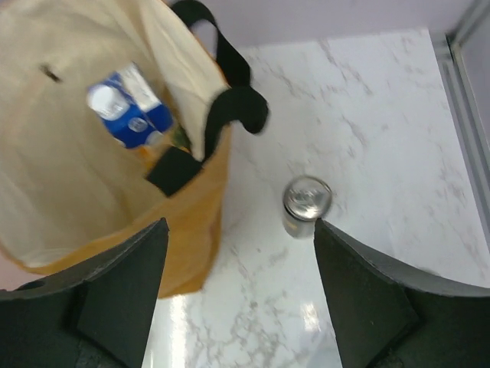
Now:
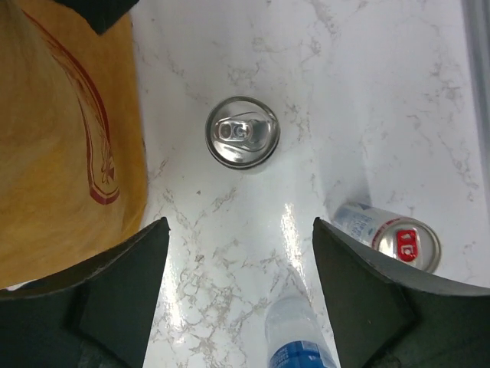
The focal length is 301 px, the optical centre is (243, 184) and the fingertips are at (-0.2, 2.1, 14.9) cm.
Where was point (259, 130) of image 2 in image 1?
[319, 198]
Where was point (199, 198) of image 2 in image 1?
[258, 254]
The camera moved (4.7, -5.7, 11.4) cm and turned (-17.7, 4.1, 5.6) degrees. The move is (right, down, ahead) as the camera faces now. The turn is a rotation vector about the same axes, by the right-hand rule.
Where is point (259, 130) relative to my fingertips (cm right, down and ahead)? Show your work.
In image 1: (319, 198)
Lens distortion: small
Corrected for the turn = (319, 198) rotated by (17.7, -4.1, -5.6) degrees = (295, 97)
Shift in x = 295 − 259 = 36 px
Pixels from centre = 295 − 243 = 52 px
Depth = (focal length × move right − pixels from centre × move ahead) ÷ shift = (301 × 4.7 − 52 × 11.4) ÷ 36 = (1414.7 − 592.8) ÷ 36 = 821.9 ÷ 36 = 22.8 cm
Right of the camera = (x − centre x) × depth ÷ focal length = (259 − 243) × 22.8 ÷ 301 = 1.2 cm
Down from the camera = (y − centre y) × depth ÷ focal length = (130 − 184) × 22.8 ÷ 301 = -4.1 cm
From the fingertips = (right, down, depth) − fingertips = (1.2, -4.1, 22.8) − (-0.2, 2.1, 14.9) = (1.4, -6.2, 7.9) cm
Between the fingers? no
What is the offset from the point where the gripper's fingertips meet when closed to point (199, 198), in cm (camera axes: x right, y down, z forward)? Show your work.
In image 1: (258, 254)
Lens distortion: small
Corrected for the turn = (258, 254) rotated by (17.7, -4.1, -5.6) degrees = (238, 159)
Shift in x = 238 − 199 = 39 px
Pixels from centre = 238 − 243 = -5 px
Depth = (focal length × move right − pixels from centre × move ahead) ÷ shift = (301 × 4.7 − (-5) × 11.4) ÷ 39 = (1414.7 − (-57)) ÷ 39 = 1471.7 ÷ 39 = 37.7 cm
Right of the camera = (x − centre x) × depth ÷ focal length = (199 − 243) × 37.7 ÷ 301 = -5.5 cm
Down from the camera = (y − centre y) × depth ÷ focal length = (198 − 184) × 37.7 ÷ 301 = 1.8 cm
From the fingertips = (right, down, depth) − fingertips = (-5.5, 1.8, 37.7) − (-0.2, 2.1, 14.9) = (-5.3, -0.3, 22.8) cm
Between the fingers? no
